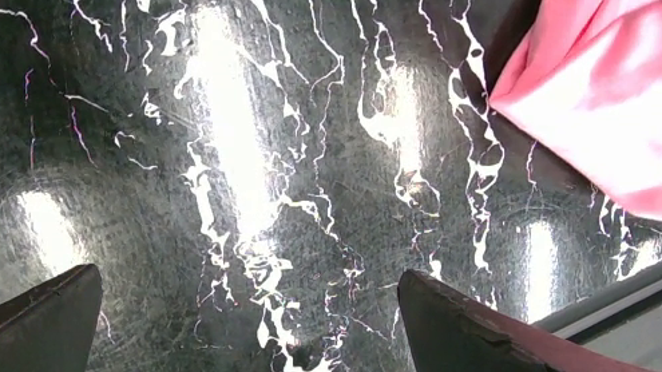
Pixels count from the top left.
How far ahead of the fingertips is the pink cloth at (590,83), measured along the gripper's pointing direction?
0.164 metres
Looking at the image, how far left or right of the fingertips is the pink cloth at (590,83)?
0.188 metres right
